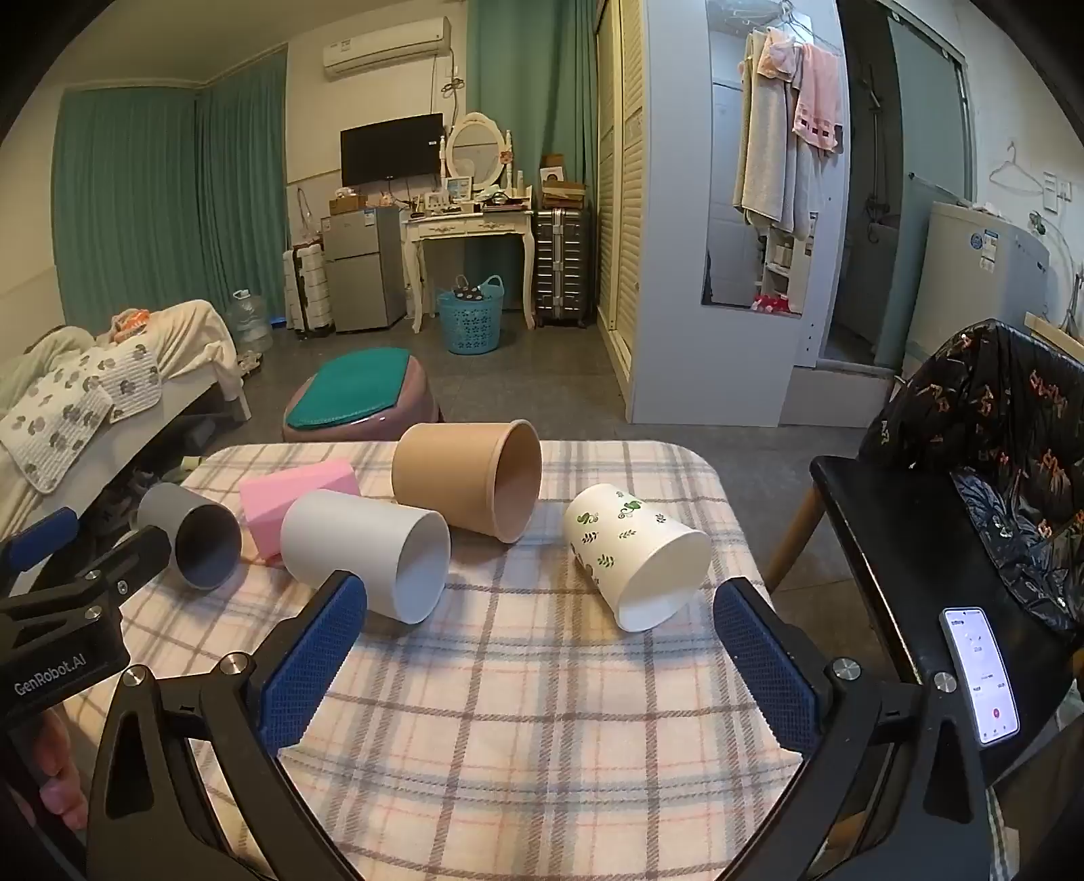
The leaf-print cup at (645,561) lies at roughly 0.204 m from the camera.
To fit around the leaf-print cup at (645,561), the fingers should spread 0.060 m.
